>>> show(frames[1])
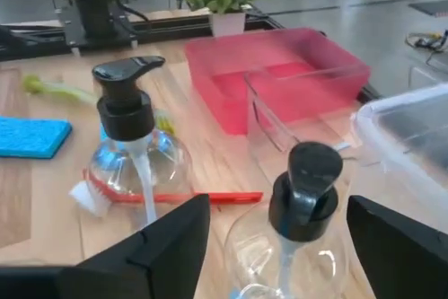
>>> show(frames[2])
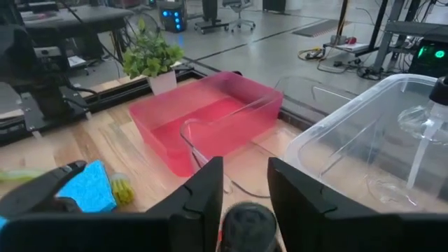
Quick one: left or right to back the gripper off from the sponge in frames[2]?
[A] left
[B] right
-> B
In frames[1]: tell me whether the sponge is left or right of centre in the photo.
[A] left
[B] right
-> A
